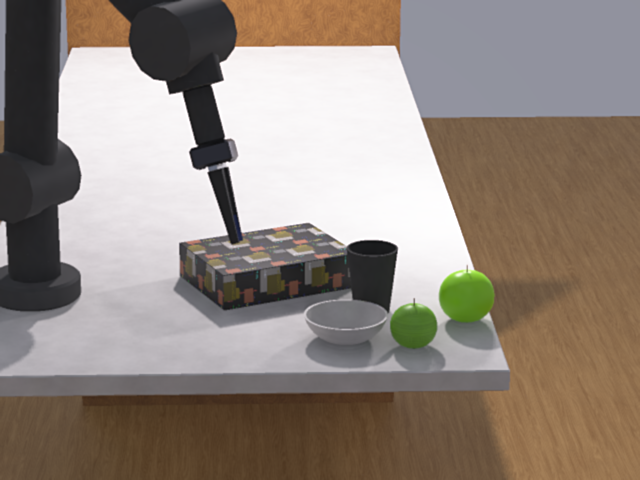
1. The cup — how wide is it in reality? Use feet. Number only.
0.2
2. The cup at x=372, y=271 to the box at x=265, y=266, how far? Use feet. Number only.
0.6
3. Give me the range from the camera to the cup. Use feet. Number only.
8.4
